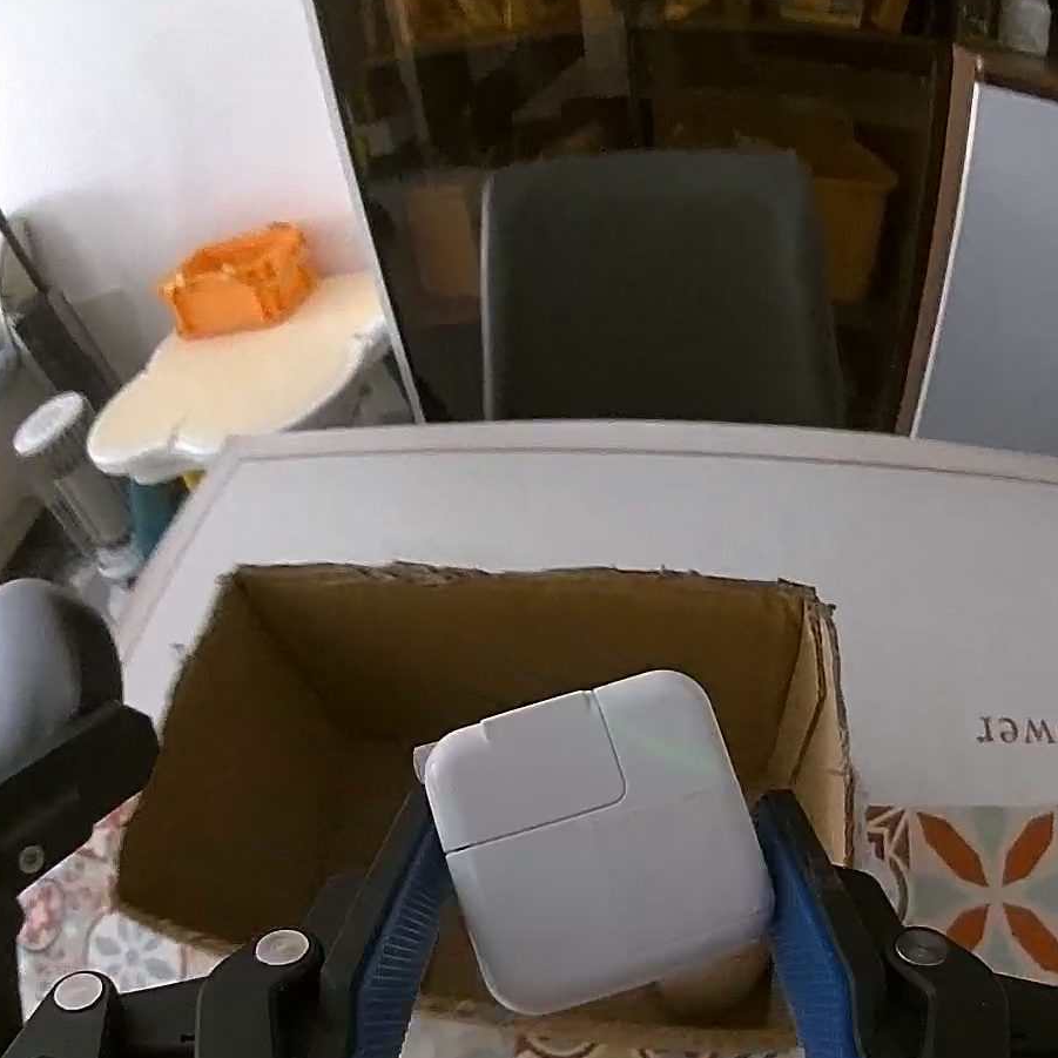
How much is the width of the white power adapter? 42 millimetres
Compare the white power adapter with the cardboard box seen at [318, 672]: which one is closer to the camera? the white power adapter
